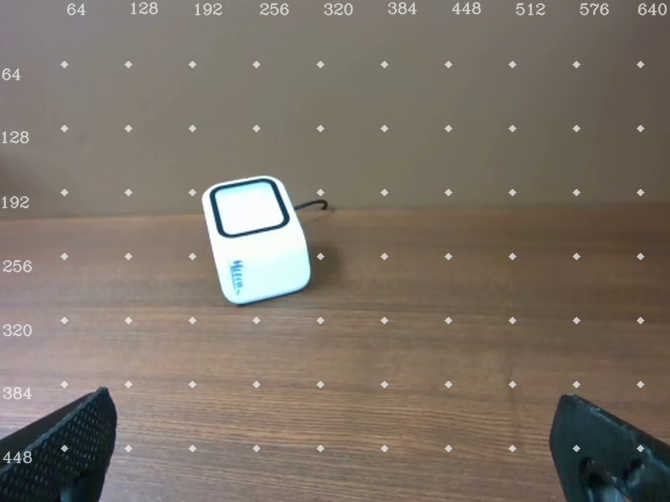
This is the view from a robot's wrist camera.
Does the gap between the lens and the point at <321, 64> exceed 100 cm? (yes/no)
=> No
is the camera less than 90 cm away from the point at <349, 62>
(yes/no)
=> Yes
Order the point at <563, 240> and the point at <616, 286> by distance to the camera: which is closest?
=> The point at <616, 286>
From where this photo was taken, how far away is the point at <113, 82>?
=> Around 58.4 cm
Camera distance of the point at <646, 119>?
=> Around 52.2 cm
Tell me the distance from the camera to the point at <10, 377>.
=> Around 37.9 cm
